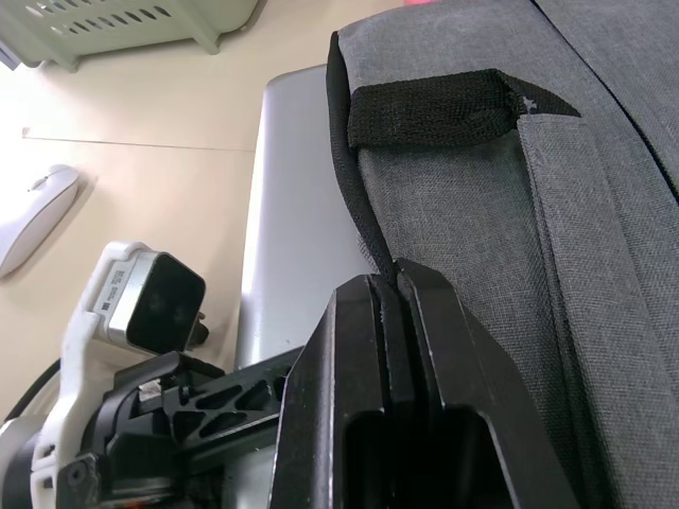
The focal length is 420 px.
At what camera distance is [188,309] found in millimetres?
171

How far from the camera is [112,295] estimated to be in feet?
0.51

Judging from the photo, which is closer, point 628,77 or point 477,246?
point 477,246

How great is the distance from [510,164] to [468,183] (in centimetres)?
1.3

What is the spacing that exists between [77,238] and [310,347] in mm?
310

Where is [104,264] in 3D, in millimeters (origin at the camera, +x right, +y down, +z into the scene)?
(-92, 5, 162)

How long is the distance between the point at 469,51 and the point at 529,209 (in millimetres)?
76

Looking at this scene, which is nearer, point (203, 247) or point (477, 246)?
point (477, 246)

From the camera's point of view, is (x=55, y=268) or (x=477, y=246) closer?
(x=477, y=246)

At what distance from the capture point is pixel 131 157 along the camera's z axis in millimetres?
339

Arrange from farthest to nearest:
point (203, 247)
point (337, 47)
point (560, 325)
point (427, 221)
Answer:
point (203, 247) → point (337, 47) → point (427, 221) → point (560, 325)

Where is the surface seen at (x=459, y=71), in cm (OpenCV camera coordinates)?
(4.3, -6.4, 14.6)

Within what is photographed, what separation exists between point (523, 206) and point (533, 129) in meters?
0.02

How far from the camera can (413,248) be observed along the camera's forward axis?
0.361 feet

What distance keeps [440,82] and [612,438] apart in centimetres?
10.2

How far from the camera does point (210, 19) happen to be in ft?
1.16

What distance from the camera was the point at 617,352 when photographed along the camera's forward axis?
80 mm

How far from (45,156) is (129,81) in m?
0.11

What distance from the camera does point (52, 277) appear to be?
298 millimetres

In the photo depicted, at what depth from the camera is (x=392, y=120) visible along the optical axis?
0.406 feet

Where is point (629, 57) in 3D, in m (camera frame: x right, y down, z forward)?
(0.097, -0.065, 0.137)

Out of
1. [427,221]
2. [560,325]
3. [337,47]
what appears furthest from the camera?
[337,47]

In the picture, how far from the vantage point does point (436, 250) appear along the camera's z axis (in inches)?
4.28
